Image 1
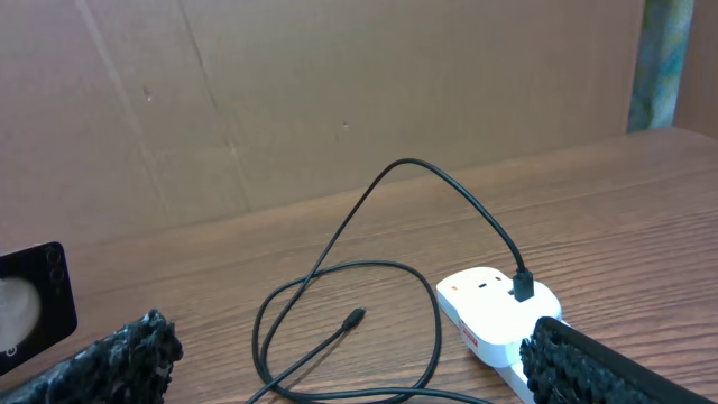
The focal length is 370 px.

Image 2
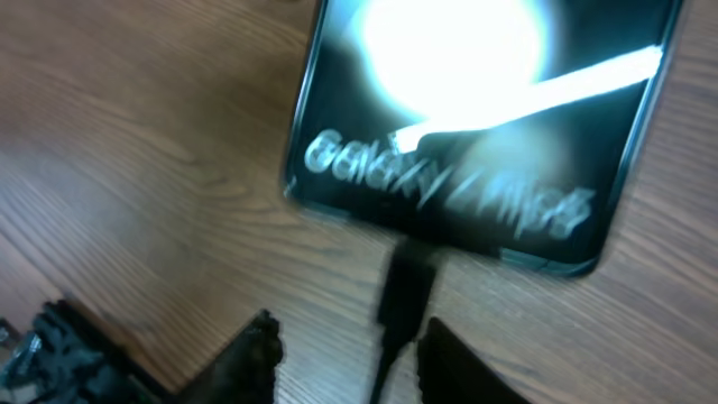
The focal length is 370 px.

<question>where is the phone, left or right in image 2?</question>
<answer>right</answer>
